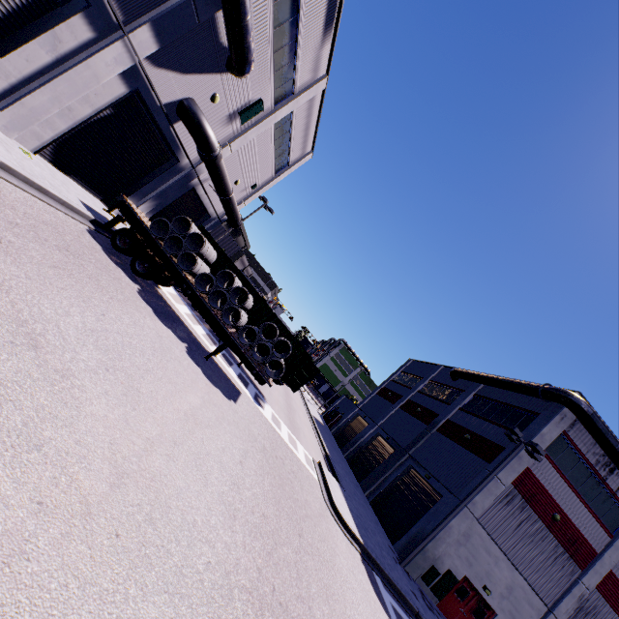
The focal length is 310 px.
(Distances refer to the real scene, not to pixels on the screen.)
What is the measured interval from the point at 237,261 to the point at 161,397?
42219 millimetres

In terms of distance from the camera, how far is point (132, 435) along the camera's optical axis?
17.3ft

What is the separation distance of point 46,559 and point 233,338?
33.1ft

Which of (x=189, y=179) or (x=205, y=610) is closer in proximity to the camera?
(x=205, y=610)

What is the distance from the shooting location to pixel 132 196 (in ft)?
54.1

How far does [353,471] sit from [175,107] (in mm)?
31442

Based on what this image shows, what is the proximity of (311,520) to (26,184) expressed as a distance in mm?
13542

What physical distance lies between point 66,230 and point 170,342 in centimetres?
455

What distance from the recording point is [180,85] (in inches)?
504

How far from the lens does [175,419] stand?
276 inches

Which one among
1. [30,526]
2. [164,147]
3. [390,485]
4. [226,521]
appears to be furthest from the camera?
[390,485]

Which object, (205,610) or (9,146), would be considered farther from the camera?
(9,146)

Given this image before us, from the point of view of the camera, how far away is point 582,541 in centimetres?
1877

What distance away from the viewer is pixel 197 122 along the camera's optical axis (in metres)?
13.9

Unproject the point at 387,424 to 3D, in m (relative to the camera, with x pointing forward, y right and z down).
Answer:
(32.81, 8.25, 12.15)

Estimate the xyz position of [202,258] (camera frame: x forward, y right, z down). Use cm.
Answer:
(1404, -485, -230)

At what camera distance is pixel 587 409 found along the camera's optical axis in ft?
58.7

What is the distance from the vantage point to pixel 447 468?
71.2 feet

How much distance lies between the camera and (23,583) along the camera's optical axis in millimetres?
2631

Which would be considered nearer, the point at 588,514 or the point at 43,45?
the point at 43,45

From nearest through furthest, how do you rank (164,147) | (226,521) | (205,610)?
(205,610) < (226,521) < (164,147)

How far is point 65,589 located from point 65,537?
0.48m

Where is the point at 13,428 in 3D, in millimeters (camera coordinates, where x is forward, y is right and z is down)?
(3514, -3365, 1356)
